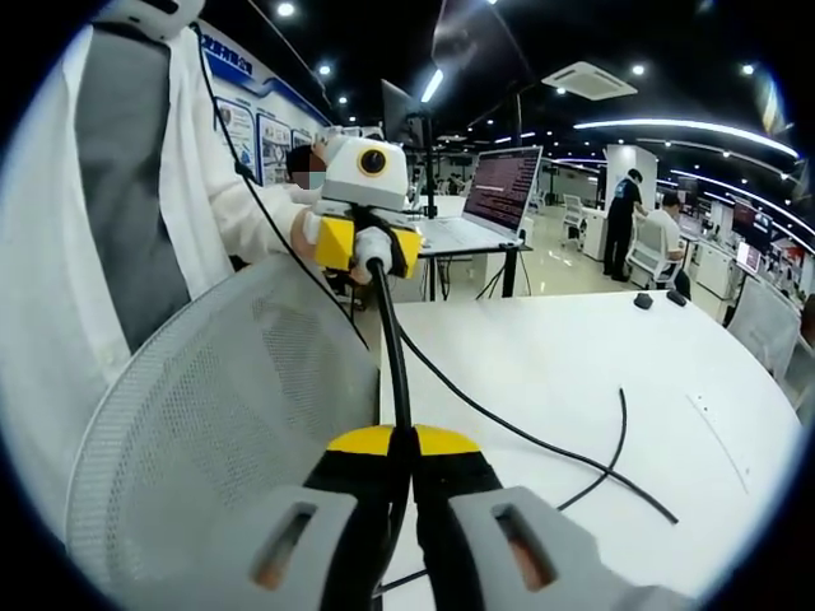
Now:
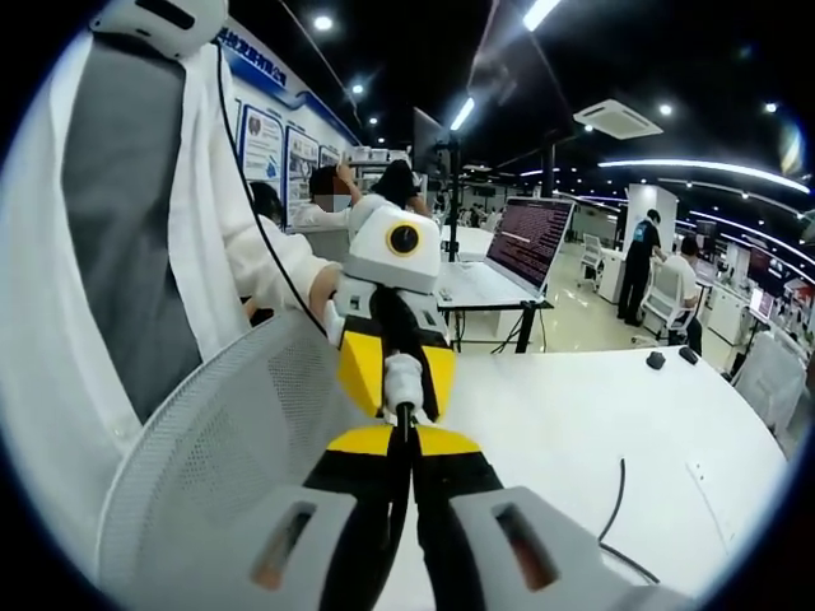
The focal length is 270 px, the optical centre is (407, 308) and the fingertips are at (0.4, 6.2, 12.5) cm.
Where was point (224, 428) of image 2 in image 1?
[210, 360]
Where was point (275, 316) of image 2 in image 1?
[259, 262]
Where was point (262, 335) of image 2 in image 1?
[247, 277]
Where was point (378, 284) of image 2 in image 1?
[352, 203]
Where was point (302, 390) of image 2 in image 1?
[287, 331]
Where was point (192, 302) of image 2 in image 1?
[182, 246]
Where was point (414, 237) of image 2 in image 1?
[382, 159]
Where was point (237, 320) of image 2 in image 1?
[223, 266]
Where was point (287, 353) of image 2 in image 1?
[271, 294]
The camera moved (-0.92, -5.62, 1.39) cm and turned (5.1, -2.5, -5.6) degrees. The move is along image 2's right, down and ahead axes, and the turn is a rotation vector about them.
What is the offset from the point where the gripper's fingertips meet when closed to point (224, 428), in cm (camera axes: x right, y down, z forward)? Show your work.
Same point in image 1: (210, 360)
Lens distortion: too large to triangulate
Estimated depth ~ 17.3 cm
Right of the camera ~ -15.5 cm
Down from the camera ~ 10.2 cm
Offset = (right, down, depth) - fingertips = (-15.5, 10.2, 17.3) - (0.4, 6.2, 12.5) = (-15.9, 4.0, 4.8) cm
Between the fingers? no
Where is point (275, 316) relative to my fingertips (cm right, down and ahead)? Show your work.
Same point in image 1: (259, 262)
Lens distortion: too large to triangulate
Estimated depth ~ 28.2 cm
Right of the camera ~ -15.1 cm
Down from the camera ~ 0.9 cm
Offset = (right, down, depth) - fingertips = (-15.1, 0.9, 28.2) - (0.4, 6.2, 12.5) = (-15.5, -5.3, 15.7) cm
Between the fingers? no
